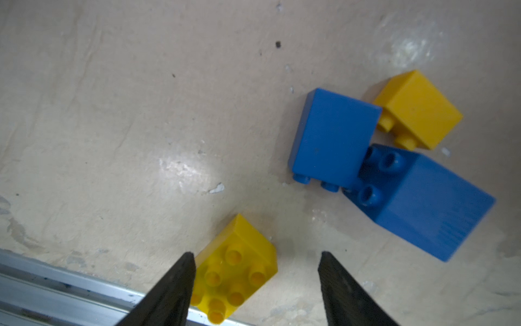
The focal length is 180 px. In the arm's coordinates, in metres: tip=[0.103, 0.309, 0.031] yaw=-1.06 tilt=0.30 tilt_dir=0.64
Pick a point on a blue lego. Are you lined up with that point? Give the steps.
Blue lego: pixel (407, 193)
Spot straight below the gripper: (255, 265)
Gap right in the picture: about 0.061 m
Gap up in the picture: about 0.041 m
Picture right, in the arm's axes = (cos(yaw), sin(yaw)) = (cos(-1.06), sin(-1.06)) = (0.489, -0.872)
Picture up, in the arm's axes = (-sin(yaw), cos(yaw)) = (0.872, 0.489)
Move = gap right * picture right + gap up * picture up = 0.061 * (0.489, -0.872) + 0.041 * (0.872, 0.489) = (0.066, -0.033) m
Goal = tip + move = (0.103, 0.309) + (0.066, -0.033) = (0.169, 0.276) m
Distance to move = sqrt(0.066^2 + (-0.033)^2) = 0.074 m
Lined up (within 0.02 m)? 0.074 >= 0.02, so no
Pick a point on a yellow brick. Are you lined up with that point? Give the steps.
Yellow brick: pixel (420, 116)
Spot straight below the gripper: (255, 265)
Gap right in the picture: about 0.075 m
Gap up in the picture: about 0.070 m
Picture right, in the arm's axes = (cos(yaw), sin(yaw)) = (cos(-1.06), sin(-1.06)) = (0.489, -0.872)
Picture up, in the arm's axes = (-sin(yaw), cos(yaw)) = (0.872, 0.489)
Move = gap right * picture right + gap up * picture up = 0.075 * (0.489, -0.872) + 0.070 * (0.872, 0.489) = (0.098, -0.031) m
Goal = tip + move = (0.103, 0.309) + (0.098, -0.031) = (0.201, 0.278) m
Distance to move = sqrt(0.098^2 + (-0.031)^2) = 0.103 m
Lined up (within 0.02 m)? 0.103 >= 0.02, so no
